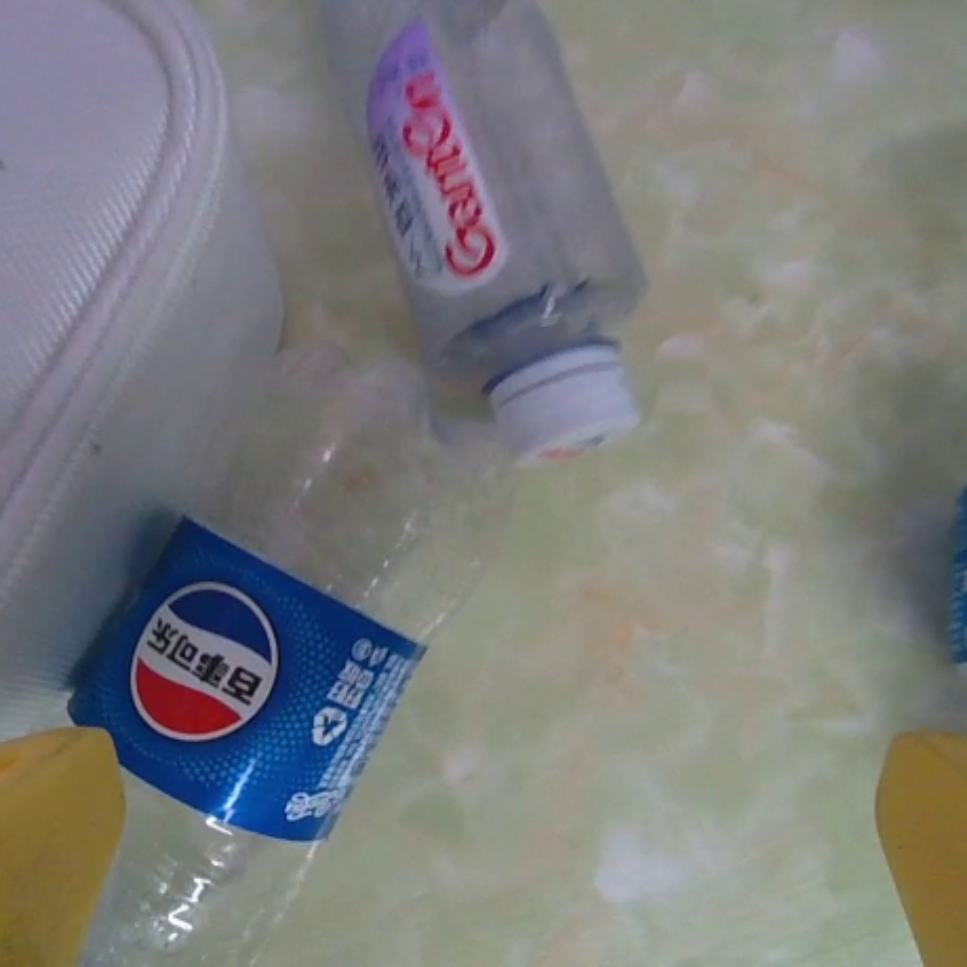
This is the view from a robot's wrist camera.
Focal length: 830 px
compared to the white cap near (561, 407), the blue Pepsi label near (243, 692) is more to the left in this shot.
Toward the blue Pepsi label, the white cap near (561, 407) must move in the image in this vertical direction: down.
